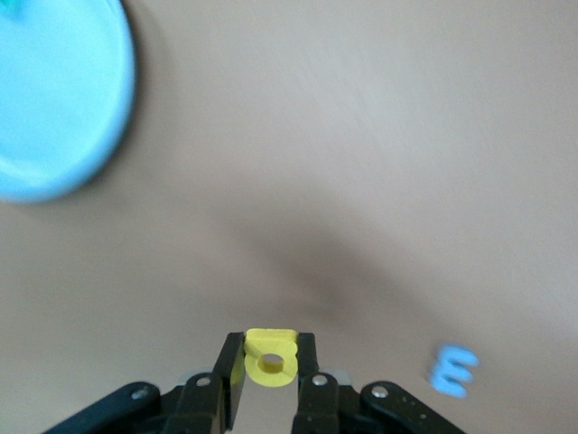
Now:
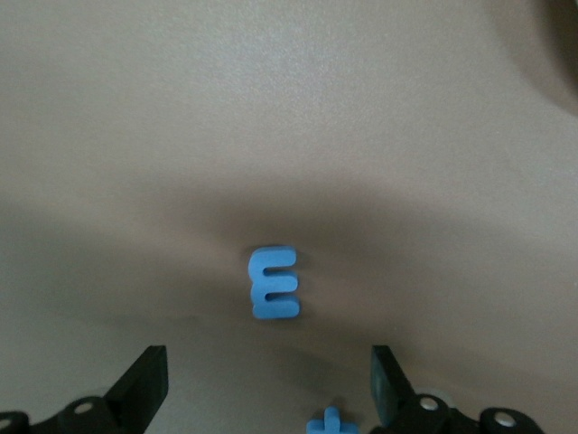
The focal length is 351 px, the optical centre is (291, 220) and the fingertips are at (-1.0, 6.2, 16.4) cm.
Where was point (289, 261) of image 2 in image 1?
[470, 361]
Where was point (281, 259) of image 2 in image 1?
[465, 359]
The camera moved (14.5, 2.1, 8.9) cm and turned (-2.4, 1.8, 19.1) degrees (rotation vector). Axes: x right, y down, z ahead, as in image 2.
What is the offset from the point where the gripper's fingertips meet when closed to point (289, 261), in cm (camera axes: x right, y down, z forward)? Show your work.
Same point in image 1: (470, 361)
Lens distortion: small
Corrected for the turn = (470, 361) rotated by (2.4, -1.8, -19.1) degrees = (487, 280)
Parallax in x = 487 - 289 = 198 px
Pixels from centre = 487 - 291 = 196 px
Depth = (focal length · move right - pixels from centre · move ahead) / parallax = (351 · 14.5 - 196 · 8.9) / 198 = (5089.5 - 1744.4) / 198 = 3345.1 / 198 = 16.9 cm
Right of the camera = (x - centre x) · depth / focal length = (289 - 291) · 16.9 / 351 = -0.1 cm
Down from the camera = (y - centre y) · depth / focal length = (261 - 220) · 16.9 / 351 = 2.0 cm
From the fingertips = (right, down, depth) - fingertips = (-0.1, 2.0, 16.9) - (-1.0, 6.2, 16.4) = (0.9, -4.2, 0.5) cm
Would the fingertips close on that exact spot? no
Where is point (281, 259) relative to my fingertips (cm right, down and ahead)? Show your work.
Same point in image 1: (465, 359)
Lens distortion: small
Corrected for the turn = (465, 359) rotated by (2.4, -1.8, -19.1) degrees = (482, 280)
Parallax in x = 482 - 281 = 201 px
Pixels from centre = 482 - 291 = 191 px
Depth = (focal length · move right - pixels from centre · move ahead) / parallax = (351 · 14.5 - 191 · 8.9) / 201 = (5089.5 - 1699.9) / 201 = 3389.6 / 201 = 16.9 cm
Right of the camera = (x - centre x) · depth / focal length = (281 - 291) · 16.9 / 351 = -0.5 cm
Down from the camera = (y - centre y) · depth / focal length = (259 - 220) · 16.9 / 351 = 1.9 cm
From the fingertips = (right, down, depth) - fingertips = (-0.5, 1.9, 16.9) - (-1.0, 6.2, 16.4) = (0.5, -4.3, 0.5) cm
Would the fingertips close on that exact spot? no
